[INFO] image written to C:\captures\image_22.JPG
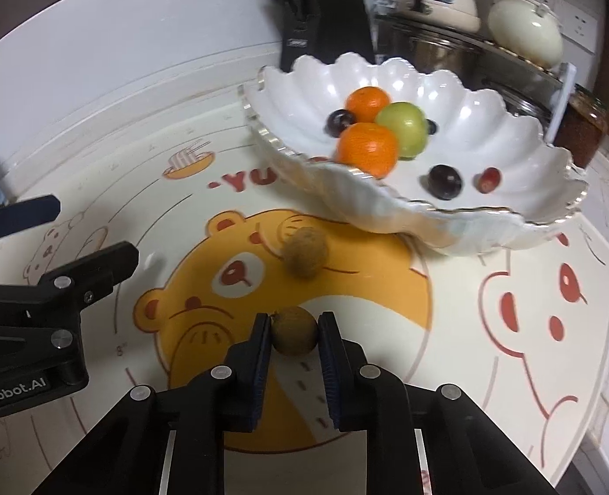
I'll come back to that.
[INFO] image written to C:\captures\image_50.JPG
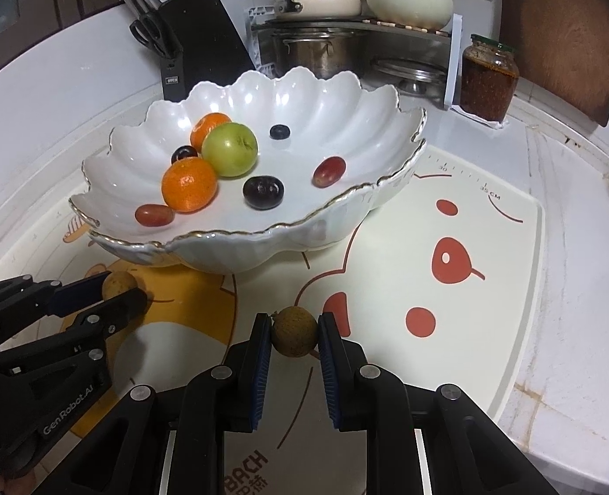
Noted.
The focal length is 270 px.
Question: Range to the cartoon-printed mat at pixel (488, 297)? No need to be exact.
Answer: Approx. 15 cm

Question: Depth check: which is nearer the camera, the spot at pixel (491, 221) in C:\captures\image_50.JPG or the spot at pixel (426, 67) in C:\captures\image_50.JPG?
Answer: The spot at pixel (491, 221) in C:\captures\image_50.JPG

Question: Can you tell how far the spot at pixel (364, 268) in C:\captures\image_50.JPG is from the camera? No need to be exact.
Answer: Approx. 17 cm

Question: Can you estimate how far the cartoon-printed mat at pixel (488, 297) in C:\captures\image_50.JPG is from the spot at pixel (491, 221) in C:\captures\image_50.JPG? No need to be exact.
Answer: Approx. 8 cm

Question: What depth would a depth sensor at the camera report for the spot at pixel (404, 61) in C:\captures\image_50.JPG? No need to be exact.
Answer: Approx. 43 cm

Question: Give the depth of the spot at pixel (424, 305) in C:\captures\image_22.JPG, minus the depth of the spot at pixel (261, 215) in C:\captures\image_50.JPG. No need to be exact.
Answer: -6 cm

